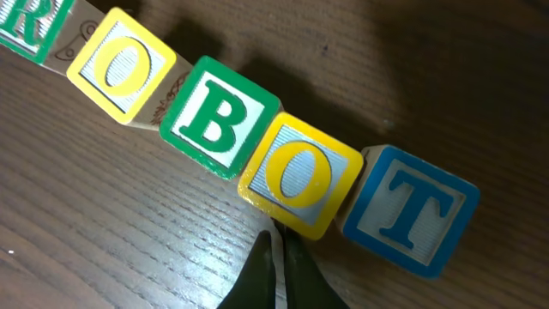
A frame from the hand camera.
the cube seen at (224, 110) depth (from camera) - 0.087 metres
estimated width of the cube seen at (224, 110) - 0.030 metres
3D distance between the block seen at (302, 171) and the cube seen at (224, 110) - 0.031 metres
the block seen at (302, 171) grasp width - 0.030 metres
